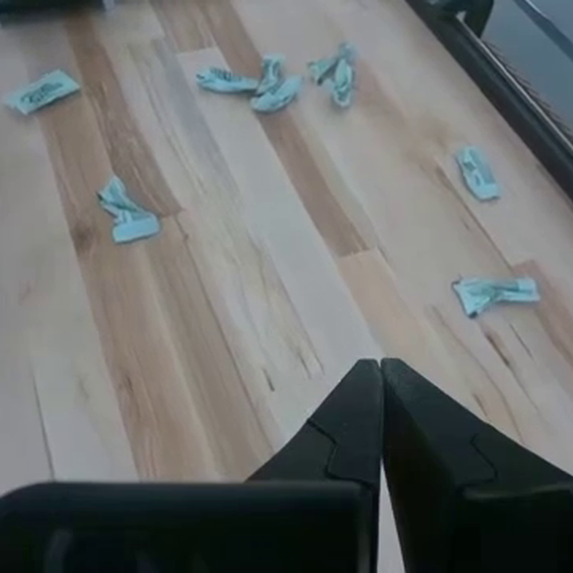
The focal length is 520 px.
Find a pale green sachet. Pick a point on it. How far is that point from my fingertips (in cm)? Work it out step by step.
Where the fingertips would meet: at (380, 377), depth: about 10.9 cm
Pale green sachet: at (46, 89), depth: about 44.4 cm
Forward = object depth - fingertip depth = 44.4 - 10.9 = 33.5 cm
Right of the fingertips: about -25.7 cm
Down from the fingertips: about -19.2 cm
Total distance = sqrt(forward^2 + right^2 + down^2) = sqrt(33.5^2 + (-25.7)^2 + (-19.2)^2) = 46.4 cm
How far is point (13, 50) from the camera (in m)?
0.470
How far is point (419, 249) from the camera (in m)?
0.411
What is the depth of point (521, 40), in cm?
216.2
